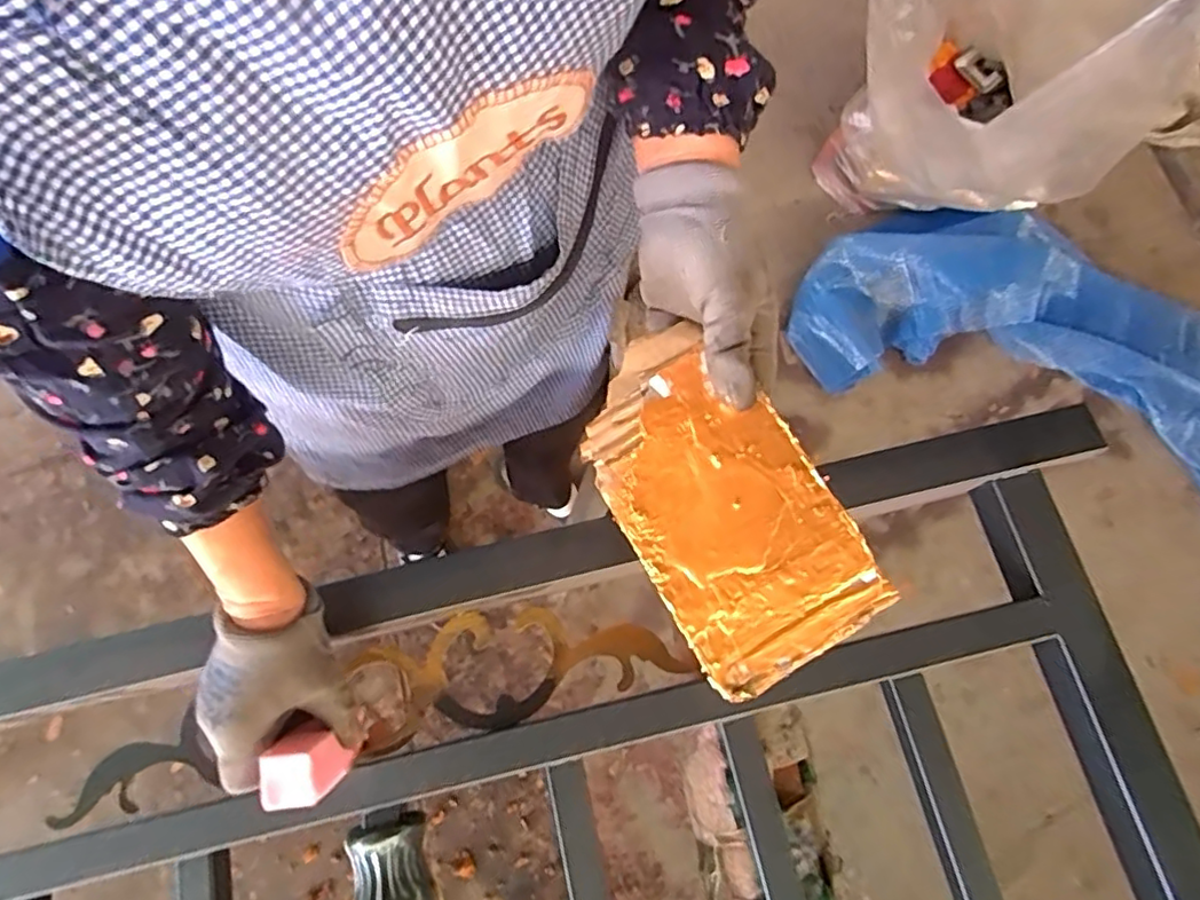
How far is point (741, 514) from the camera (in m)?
0.368
